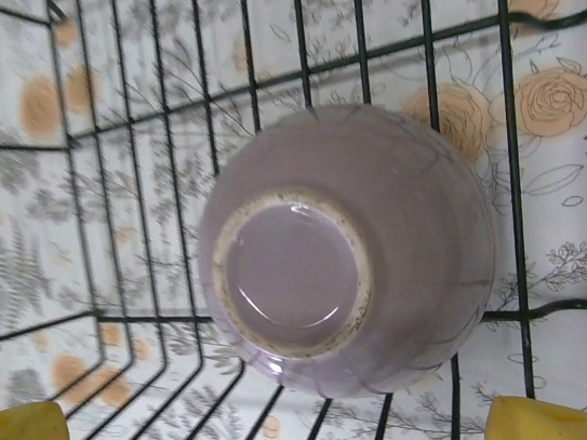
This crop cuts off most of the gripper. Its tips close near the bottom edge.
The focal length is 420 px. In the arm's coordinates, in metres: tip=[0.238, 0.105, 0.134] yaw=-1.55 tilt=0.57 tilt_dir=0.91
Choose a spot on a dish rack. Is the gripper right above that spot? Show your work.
Dish rack: pixel (118, 314)
Where the gripper would land: (328, 369)
Error right in the picture ≈ -0.175 m
Error up in the picture ≈ -0.015 m (measured in the arm's xy plane; from this camera angle, the point appears above the landing spot)
Picture right, in the arm's axes = (cos(yaw), sin(yaw)) = (cos(-1.55), sin(-1.55)) = (0.021, -1.000)
Picture up, in the arm's axes = (-sin(yaw), cos(yaw)) = (1.000, 0.021)
Move = error right × picture right + error up × picture up = -0.175 × (0.021, -1.000) + (-0.015) × (1.000, 0.021) = (-0.019, 0.175) m
Target = tip + move = (0.238, 0.105) + (-0.019, 0.175) = (0.219, 0.280) m
Distance to move = √((-0.019)² + 0.175²) = 0.176 m
Lined up (within 0.02 m)? 0.176 ≥ 0.02, so no
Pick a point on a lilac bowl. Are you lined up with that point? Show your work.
Lilac bowl: pixel (346, 240)
Where the gripper would land: (328, 369)
Error right in the picture ≈ 0.008 m
Error up in the picture ≈ 0.039 m
Picture right, in the arm's axes = (cos(yaw), sin(yaw)) = (cos(-1.55), sin(-1.55)) = (0.021, -1.000)
Picture up, in the arm's axes = (-sin(yaw), cos(yaw)) = (1.000, 0.021)
Move = error right × picture right + error up × picture up = 0.008 × (0.021, -1.000) + 0.039 × (1.000, 0.021) = (0.039, -0.007) m
Target = tip + move = (0.238, 0.105) + (0.039, -0.007) = (0.277, 0.098) m
Distance to move = √(0.039² + (-0.007)²) = 0.040 m
Lined up (within 0.02 m)? 0.040 ≥ 0.02, so no
